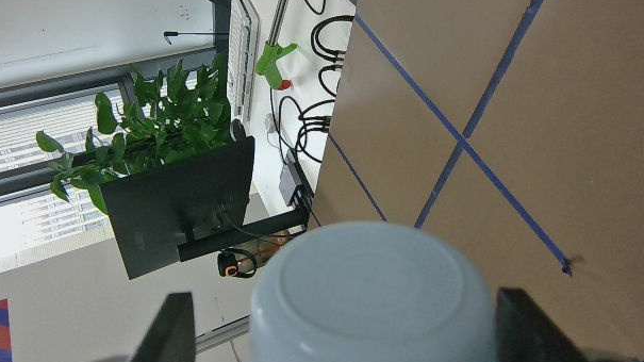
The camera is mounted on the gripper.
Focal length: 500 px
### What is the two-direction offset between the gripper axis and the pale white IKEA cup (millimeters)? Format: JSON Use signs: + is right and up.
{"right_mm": 1, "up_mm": 20}

